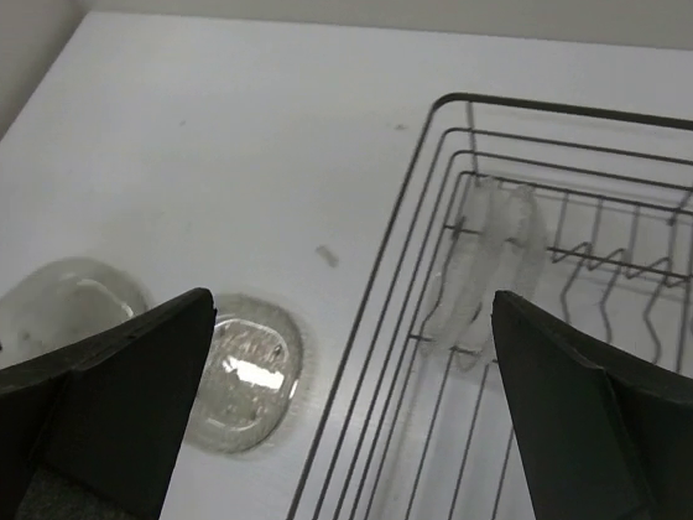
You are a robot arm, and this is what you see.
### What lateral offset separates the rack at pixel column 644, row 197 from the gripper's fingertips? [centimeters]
25.8 centimeters right.

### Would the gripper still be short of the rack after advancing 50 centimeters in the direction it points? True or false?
False.

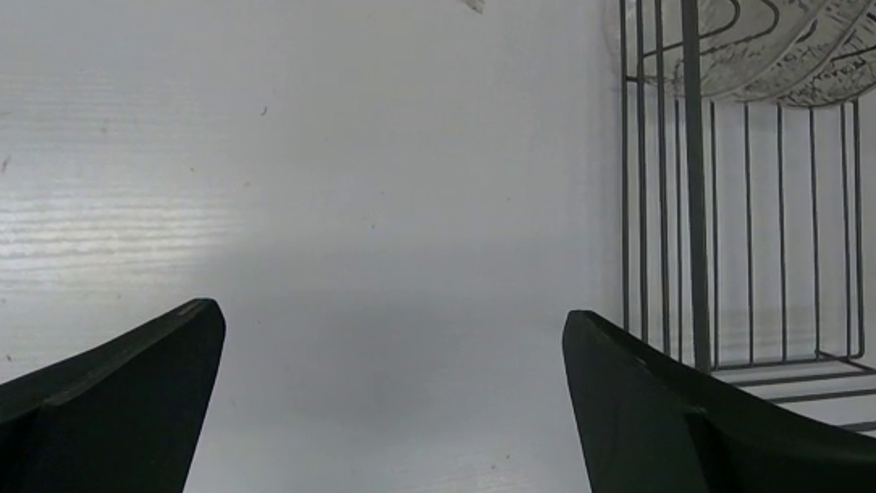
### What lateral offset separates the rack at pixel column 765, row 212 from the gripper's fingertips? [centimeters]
26.0 centimeters right.

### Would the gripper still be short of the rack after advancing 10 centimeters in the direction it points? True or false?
True.

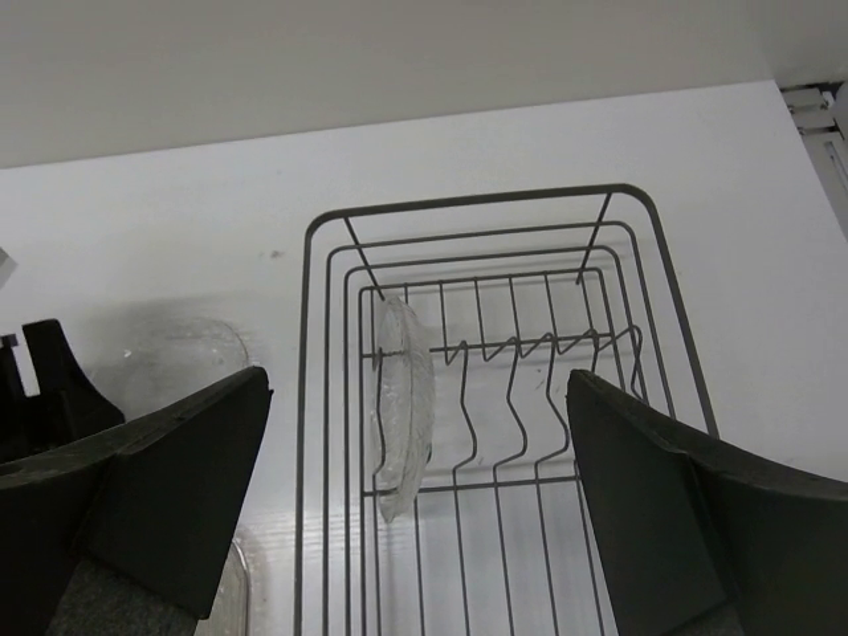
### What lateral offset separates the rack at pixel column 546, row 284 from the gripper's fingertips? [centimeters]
10.2 centimeters right.

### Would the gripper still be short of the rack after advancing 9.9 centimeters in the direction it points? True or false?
True.

